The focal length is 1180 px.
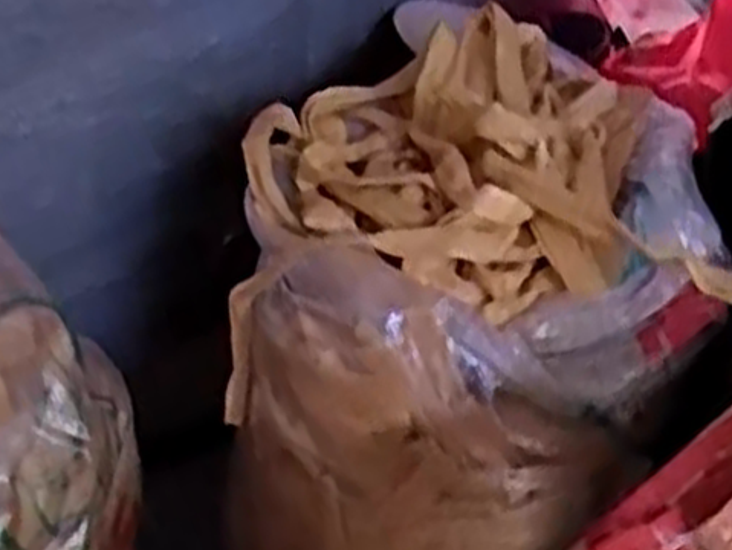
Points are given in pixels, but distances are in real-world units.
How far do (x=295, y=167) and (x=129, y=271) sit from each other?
1.043 ft

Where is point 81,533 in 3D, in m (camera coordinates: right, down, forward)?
(-0.167, 0.152, 0.682)

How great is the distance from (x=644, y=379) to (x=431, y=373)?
0.139m

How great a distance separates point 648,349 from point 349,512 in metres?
0.211

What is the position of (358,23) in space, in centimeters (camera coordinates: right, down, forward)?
(-0.8, -24.2, 115.2)

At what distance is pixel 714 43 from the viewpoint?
1.329 m

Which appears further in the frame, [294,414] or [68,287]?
[68,287]

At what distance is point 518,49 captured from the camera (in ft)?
3.078

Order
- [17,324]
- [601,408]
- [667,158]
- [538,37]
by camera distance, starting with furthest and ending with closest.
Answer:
[538,37] > [667,158] > [601,408] > [17,324]

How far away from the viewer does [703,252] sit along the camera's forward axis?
29.92 inches

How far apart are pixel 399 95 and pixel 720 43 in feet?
1.722

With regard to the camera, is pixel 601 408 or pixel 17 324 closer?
pixel 17 324

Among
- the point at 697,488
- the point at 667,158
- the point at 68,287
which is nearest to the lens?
the point at 697,488

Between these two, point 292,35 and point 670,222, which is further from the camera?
point 292,35

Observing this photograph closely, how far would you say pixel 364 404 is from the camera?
28.18 inches

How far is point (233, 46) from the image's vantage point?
105.5 cm

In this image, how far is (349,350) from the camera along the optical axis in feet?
2.297

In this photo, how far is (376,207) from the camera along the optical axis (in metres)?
0.834

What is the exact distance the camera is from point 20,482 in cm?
64.1

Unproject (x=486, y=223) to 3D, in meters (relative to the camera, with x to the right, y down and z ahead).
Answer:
(0.076, -0.032, 0.758)

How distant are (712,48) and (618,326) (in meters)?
0.697

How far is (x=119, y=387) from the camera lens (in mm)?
751

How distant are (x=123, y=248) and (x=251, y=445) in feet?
0.926
